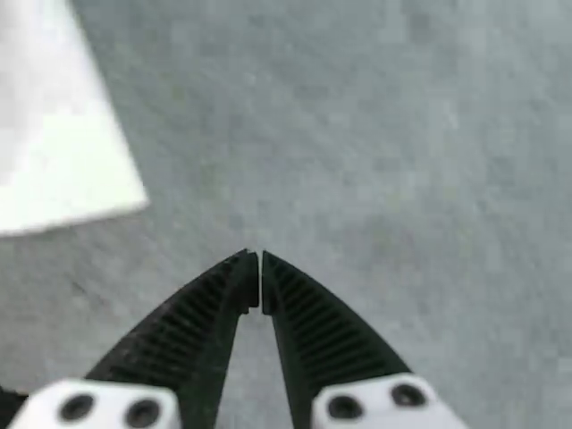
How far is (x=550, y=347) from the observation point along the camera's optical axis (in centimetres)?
19.8

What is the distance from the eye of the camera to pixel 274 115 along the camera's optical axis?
0.152 metres

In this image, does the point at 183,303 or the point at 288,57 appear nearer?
the point at 183,303

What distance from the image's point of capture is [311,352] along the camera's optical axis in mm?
90

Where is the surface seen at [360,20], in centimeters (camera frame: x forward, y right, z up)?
(13.8, 2.7, 6.4)

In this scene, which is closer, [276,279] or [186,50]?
[276,279]

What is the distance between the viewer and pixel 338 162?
160 mm

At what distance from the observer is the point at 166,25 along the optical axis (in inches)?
5.49

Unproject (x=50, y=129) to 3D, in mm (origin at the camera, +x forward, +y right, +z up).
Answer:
(156, -88, 31)

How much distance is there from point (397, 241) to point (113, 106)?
126 millimetres

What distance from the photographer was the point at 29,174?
16.5 cm

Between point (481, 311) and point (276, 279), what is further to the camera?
point (481, 311)

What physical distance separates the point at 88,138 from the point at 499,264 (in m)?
0.179

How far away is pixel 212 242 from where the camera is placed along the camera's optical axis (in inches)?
6.95

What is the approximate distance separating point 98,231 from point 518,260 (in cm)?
18.2

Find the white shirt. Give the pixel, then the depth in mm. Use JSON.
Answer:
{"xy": [53, 151], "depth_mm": 160}

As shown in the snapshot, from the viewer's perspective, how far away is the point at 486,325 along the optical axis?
0.634 feet

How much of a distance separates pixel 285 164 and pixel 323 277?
57 mm
